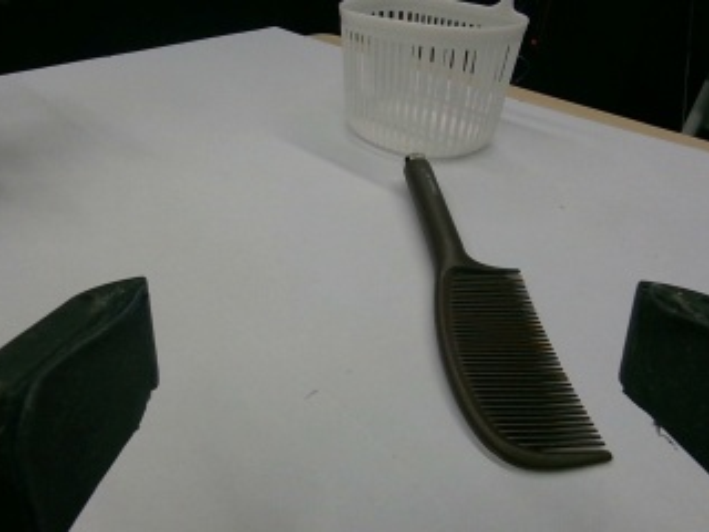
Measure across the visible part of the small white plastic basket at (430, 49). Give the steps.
Real size ≈ 12.2 cm
Edge pixels: (344, 78), (510, 78)
Apparent size = 510 − 344 = 166 px
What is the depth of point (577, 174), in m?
0.355
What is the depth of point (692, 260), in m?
0.274
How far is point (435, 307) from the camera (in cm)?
23.2
